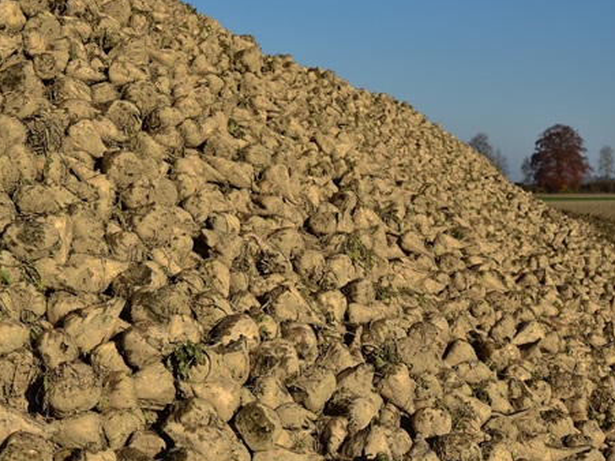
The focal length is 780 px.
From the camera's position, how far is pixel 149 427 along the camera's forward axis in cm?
372

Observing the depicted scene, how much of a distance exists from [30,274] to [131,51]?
9.10 feet

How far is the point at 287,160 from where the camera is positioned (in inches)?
257

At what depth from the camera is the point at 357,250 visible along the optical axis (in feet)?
19.1

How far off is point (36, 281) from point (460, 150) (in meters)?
10.3

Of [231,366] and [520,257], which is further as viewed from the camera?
[520,257]

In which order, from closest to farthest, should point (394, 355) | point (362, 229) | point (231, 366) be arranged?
point (231, 366)
point (394, 355)
point (362, 229)

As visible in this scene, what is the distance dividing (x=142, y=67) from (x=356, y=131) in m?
4.24

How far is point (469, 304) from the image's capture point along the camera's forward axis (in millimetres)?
6452

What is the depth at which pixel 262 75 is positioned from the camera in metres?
8.76

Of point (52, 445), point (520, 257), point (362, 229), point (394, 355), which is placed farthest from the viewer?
point (520, 257)

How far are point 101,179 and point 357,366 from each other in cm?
191

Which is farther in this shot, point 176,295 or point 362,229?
point 362,229

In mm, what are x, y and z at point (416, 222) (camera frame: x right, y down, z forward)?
(990, -68, 7282)

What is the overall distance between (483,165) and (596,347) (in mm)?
6413

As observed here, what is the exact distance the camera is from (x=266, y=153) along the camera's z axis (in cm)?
592

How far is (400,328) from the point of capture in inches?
205

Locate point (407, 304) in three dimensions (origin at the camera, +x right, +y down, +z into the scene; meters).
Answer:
(0.71, 0.54, 5.71)

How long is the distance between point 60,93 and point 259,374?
239 centimetres

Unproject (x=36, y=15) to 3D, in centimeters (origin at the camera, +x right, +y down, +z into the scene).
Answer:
(-202, -160, 569)

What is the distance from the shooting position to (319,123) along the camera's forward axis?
28.5 feet

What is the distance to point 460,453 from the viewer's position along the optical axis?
4474 mm

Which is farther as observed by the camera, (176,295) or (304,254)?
(304,254)
